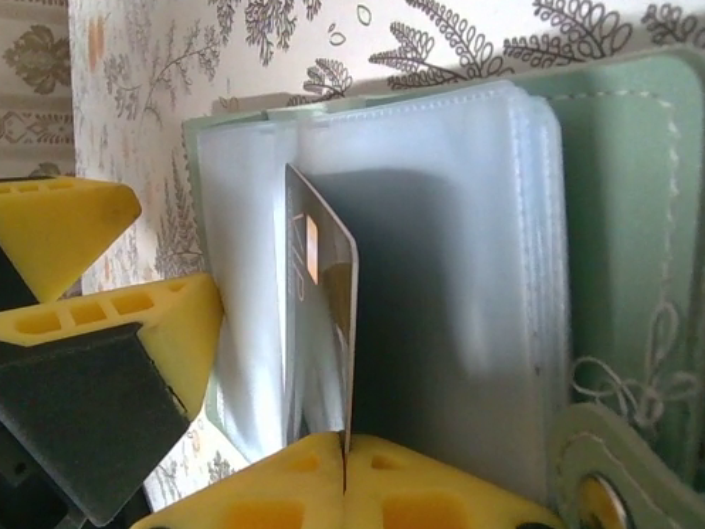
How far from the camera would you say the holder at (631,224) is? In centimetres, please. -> 6.1cm, roughly.
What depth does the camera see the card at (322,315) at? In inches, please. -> 4.0in from the camera.
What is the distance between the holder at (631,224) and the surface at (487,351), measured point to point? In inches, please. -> Just about 1.1in.
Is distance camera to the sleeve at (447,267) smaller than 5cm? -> no
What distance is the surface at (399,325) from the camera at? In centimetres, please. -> That's 9.5cm.
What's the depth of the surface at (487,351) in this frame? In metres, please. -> It's roughly 0.078m from the lens.
